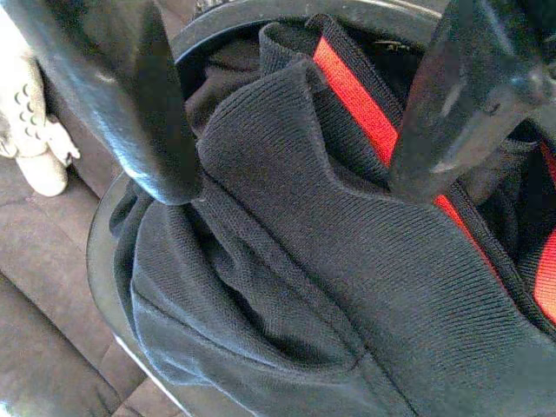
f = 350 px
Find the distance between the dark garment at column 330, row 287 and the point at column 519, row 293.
Roughly 5.5 cm.
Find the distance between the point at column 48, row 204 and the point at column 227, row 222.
Roughly 84.5 cm.
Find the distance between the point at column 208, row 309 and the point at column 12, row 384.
Roughly 87.0 cm.
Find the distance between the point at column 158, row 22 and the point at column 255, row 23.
Roughly 7.0 cm.
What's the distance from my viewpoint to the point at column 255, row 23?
Roughly 11.8 cm.
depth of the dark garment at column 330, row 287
Roughly 11.2 cm.
